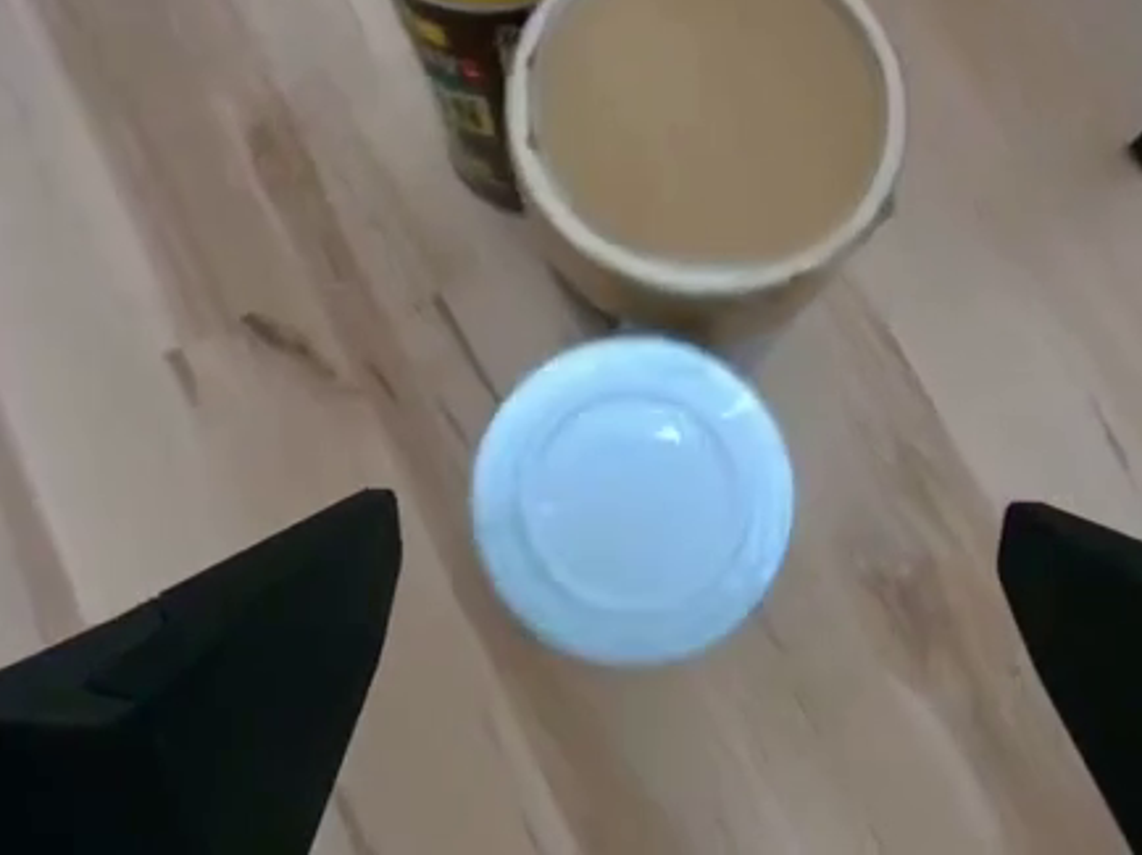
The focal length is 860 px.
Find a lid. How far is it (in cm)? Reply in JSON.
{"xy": [630, 503], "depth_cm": 11.6}
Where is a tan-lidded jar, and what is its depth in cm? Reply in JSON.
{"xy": [706, 109], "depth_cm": 12.5}
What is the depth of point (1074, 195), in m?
0.238
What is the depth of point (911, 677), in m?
0.216
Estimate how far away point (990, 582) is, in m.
0.220
